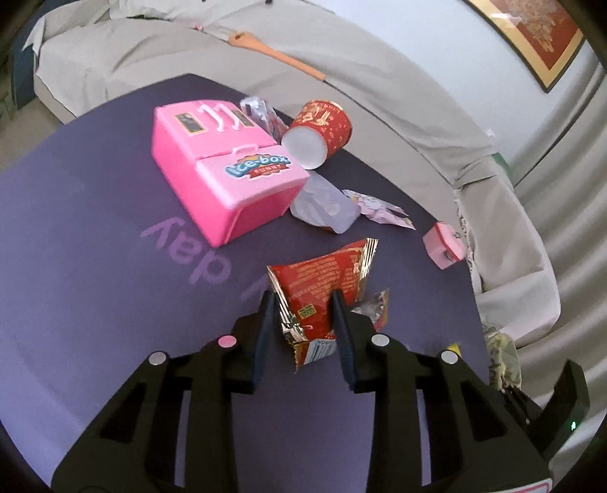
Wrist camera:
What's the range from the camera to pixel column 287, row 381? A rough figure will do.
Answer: about 12 centimeters
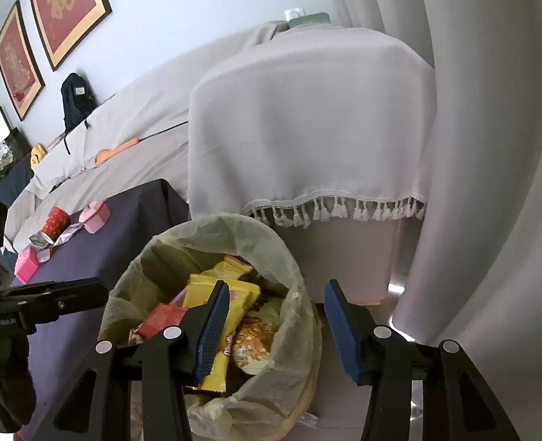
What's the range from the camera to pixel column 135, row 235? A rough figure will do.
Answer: about 34 centimeters
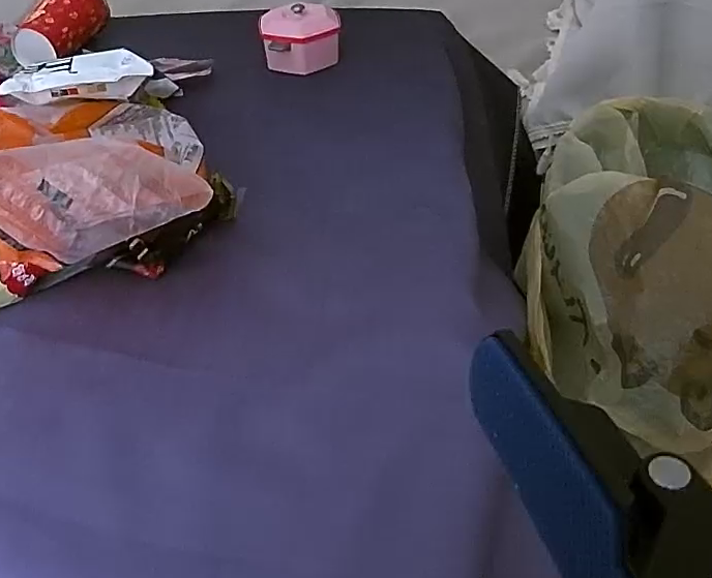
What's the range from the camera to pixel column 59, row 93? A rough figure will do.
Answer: about 31 centimeters
